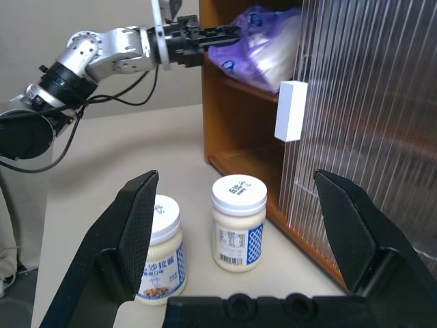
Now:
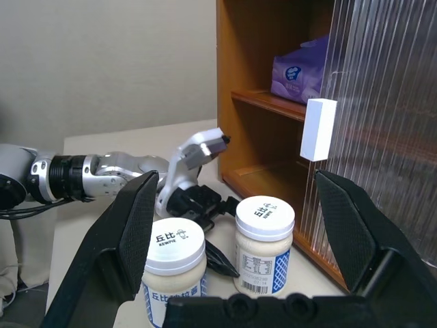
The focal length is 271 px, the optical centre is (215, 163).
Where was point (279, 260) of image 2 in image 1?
[252, 233]
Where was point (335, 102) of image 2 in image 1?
[306, 85]
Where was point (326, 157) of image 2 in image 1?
[298, 137]
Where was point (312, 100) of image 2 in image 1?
[284, 83]
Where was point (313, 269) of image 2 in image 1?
[289, 244]
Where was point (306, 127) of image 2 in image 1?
[279, 109]
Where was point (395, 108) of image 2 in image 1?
[357, 90]
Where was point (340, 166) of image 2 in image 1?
[311, 146]
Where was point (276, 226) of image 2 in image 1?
[248, 202]
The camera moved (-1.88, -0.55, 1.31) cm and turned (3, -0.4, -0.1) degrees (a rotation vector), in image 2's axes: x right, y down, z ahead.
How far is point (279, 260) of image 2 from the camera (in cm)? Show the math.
Match in image 1: (252, 233)
Lens distortion: small
With the camera's turn undone = (252, 233) rotated by (-3, 0.4, 0.1) degrees = (254, 249)
Disparity in x = 254 - 279 = -25 px
Pixels from centre = 254 - 215 = 39 px
Depth = (focal length * move right - pixels from centre * move ahead) / disparity = (271 * (-1.88) - 39 * 1.31) / (-25) = (-509.48 - 51.09) / (-25) = -560.57 / (-25) = 22.4 cm
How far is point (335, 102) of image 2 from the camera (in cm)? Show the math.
Match in image 1: (306, 85)
Lens distortion: small
With the camera's turn undone = (306, 85) rotated by (-3, 0.4, 0.1) degrees = (307, 100)
Disparity in x = 307 - 335 = -28 px
Pixels from centre = 307 - 215 = 92 px
Depth = (focal length * move right - pixels from centre * move ahead) / disparity = (271 * (-1.88) - 92 * 1.31) / (-28) = (-509.48 - 120.52) / (-28) = -630 / (-28) = 22.5 cm
